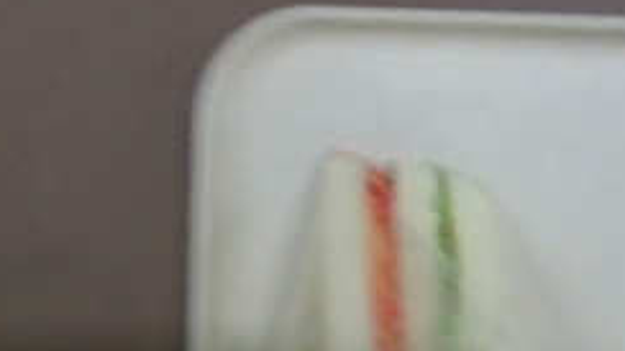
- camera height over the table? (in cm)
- It's 30.4 cm up.
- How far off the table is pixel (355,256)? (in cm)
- Its height is 0.0 cm.
